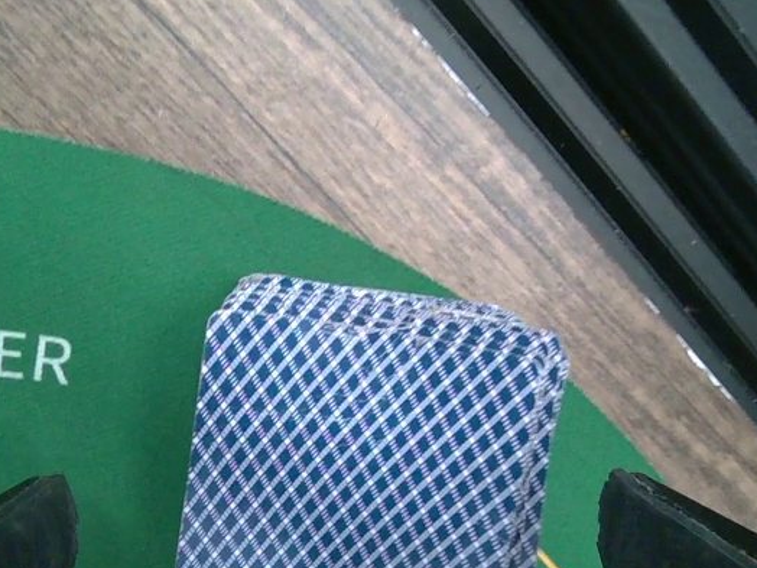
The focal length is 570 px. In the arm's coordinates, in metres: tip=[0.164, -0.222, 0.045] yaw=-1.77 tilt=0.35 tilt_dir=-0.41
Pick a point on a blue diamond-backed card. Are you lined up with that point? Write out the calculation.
Blue diamond-backed card: pixel (376, 425)
Spot straight below the gripper: (337, 502)
Offset right in the picture ≈ 0.006 m
Offset up in the picture ≈ 0.014 m
Picture right, in the arm's axes = (cos(yaw), sin(yaw)) = (cos(-1.77), sin(-1.77)) = (-0.198, -0.980)
Picture up, in the arm's axes = (-sin(yaw), cos(yaw)) = (0.980, -0.198)
Move = offset right * picture right + offset up * picture up = 0.006 * (-0.198, -0.980) + 0.014 * (0.980, -0.198) = (0.013, -0.009) m
Target = tip + move = (0.164, -0.222) + (0.013, -0.009) = (0.177, -0.231) m
Length of the move = sqrt(0.013^2 + (-0.009)^2) = 0.016 m
Lined up (within 0.02 m)? 0.016 < 0.02, so yes
